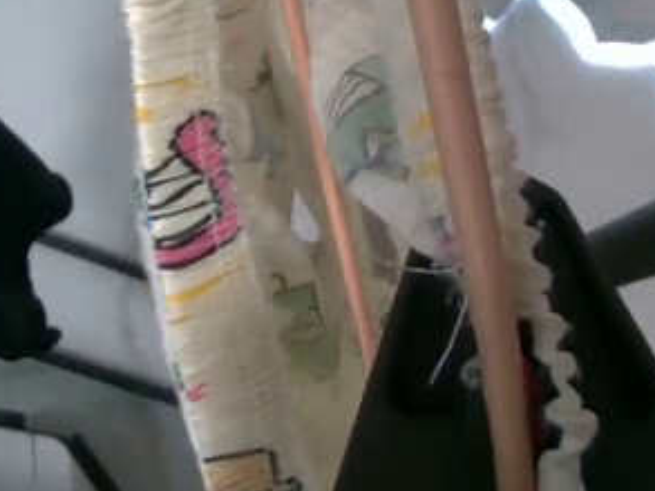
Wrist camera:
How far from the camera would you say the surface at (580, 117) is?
About 118.6 centimetres.
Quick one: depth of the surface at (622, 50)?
About 119.4 centimetres.
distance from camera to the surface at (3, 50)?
About 109.6 centimetres.
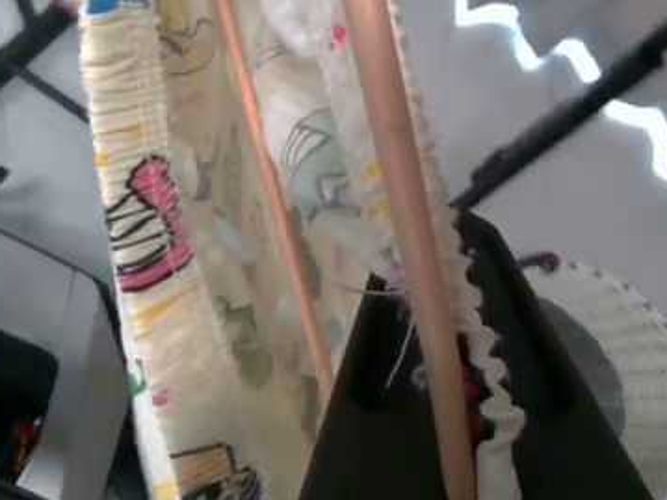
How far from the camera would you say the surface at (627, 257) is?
About 128.1 centimetres.
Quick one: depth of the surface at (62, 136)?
About 104.7 centimetres.
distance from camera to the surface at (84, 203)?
About 102.4 centimetres.
